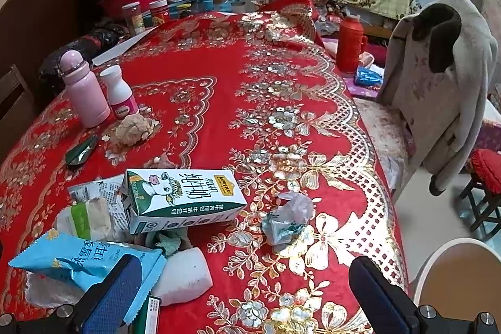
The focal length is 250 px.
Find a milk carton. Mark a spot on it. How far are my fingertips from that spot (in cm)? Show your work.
Where the fingertips would meet: pixel (242, 256), depth ≈ 12.9 cm
Milk carton: pixel (182, 198), depth ≈ 21.2 cm
Forward = object depth - fingertip depth = 21.2 - 12.9 = 8.3 cm
Right of the fingertips ≈ -5.2 cm
Down from the fingertips ≈ -2.8 cm
Distance = √(forward² + right² + down²) = √(8.3² + (-5.2)² + (-2.8)²) = 10.2 cm
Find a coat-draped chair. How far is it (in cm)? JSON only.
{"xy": [440, 79], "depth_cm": 49.6}
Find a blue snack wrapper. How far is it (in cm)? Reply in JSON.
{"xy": [81, 258], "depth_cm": 17.0}
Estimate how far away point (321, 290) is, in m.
0.219
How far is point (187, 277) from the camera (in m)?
0.209
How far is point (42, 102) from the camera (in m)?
0.803
